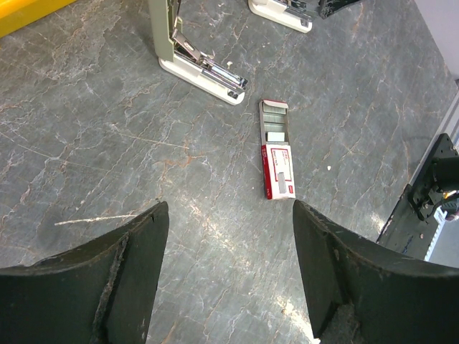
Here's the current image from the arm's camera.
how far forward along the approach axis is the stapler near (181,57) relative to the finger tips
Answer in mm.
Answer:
Close to 192 mm.
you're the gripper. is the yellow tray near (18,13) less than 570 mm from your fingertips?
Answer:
Yes.
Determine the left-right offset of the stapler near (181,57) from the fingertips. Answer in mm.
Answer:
50 mm to the left, more or less.
